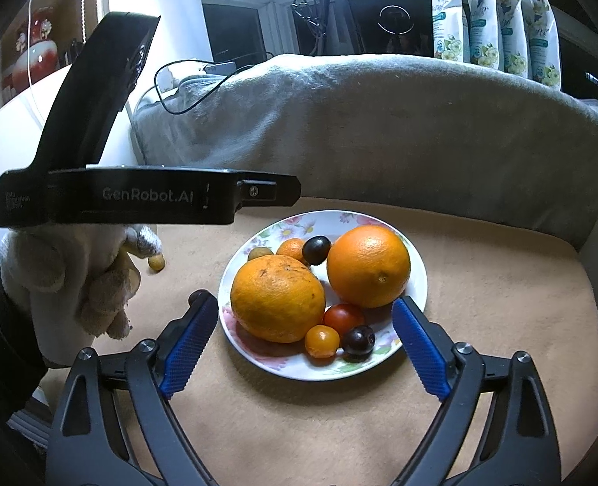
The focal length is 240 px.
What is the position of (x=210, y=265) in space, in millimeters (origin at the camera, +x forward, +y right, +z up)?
(275, -106, -27)

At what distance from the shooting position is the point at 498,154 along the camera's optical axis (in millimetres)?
168

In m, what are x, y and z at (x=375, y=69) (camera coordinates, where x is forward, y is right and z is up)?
(0.177, 0.072, 0.165)

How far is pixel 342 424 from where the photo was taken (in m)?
0.129

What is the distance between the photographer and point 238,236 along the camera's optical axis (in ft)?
0.996

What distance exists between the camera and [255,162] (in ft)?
0.950

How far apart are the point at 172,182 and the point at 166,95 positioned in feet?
1.566

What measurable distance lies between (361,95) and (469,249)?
0.644ft

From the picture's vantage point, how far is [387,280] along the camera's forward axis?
5.90 inches

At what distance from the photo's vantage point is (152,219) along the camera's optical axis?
0.078m

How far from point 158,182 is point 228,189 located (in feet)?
0.094

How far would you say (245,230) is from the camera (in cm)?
30.9

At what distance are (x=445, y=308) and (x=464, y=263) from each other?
6.0 centimetres

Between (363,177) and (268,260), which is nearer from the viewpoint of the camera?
(268,260)

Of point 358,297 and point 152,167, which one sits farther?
point 358,297

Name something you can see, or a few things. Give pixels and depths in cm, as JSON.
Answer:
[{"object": "tan cloth-covered table", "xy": [477, 298], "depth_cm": 17.3}, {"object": "little tan longan", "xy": [156, 263], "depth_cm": 28.0}, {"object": "dark purple grape", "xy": [316, 250], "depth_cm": 20.2}, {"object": "smooth bright orange", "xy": [368, 265], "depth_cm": 15.3}, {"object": "red cherry tomato", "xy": [343, 318], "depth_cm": 16.5}, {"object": "small mandarin", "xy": [292, 248], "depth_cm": 22.1}]

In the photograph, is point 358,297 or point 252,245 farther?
point 252,245

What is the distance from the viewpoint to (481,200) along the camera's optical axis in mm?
210
